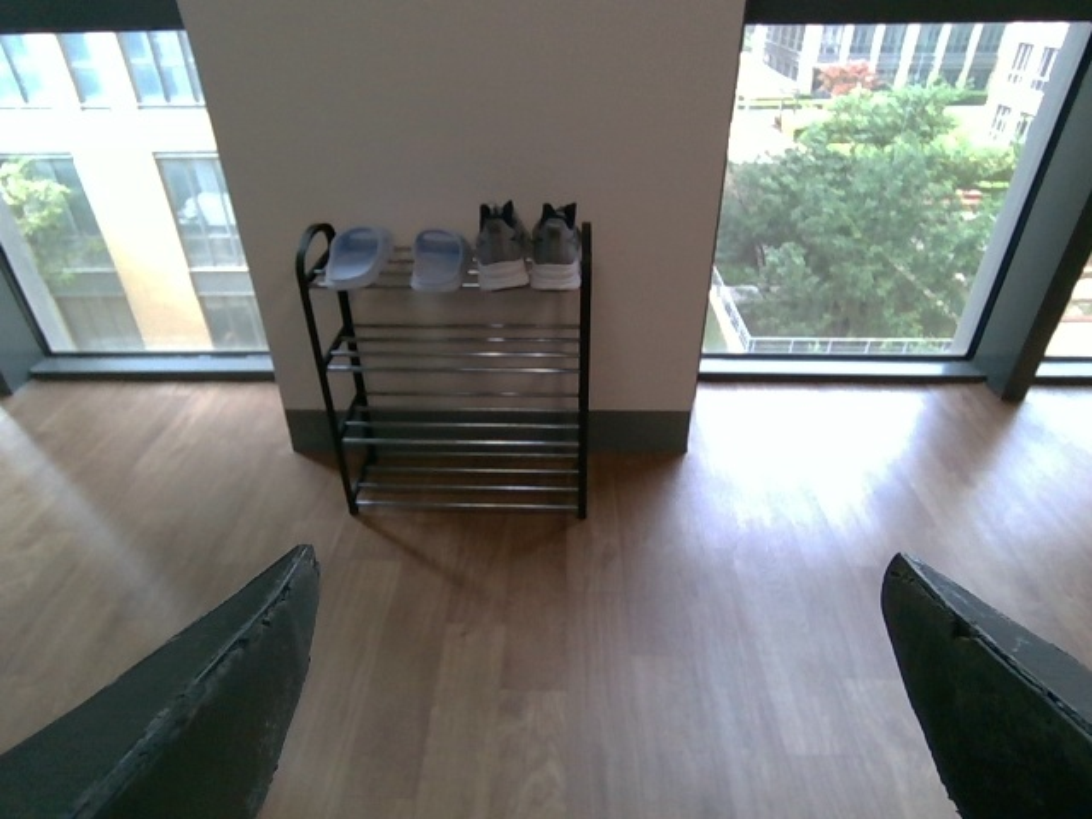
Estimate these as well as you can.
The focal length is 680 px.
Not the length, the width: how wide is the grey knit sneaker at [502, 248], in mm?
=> 89 mm
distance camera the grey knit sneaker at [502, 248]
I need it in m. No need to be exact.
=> Around 1.17 m.
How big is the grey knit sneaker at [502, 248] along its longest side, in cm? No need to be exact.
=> Around 14 cm long.
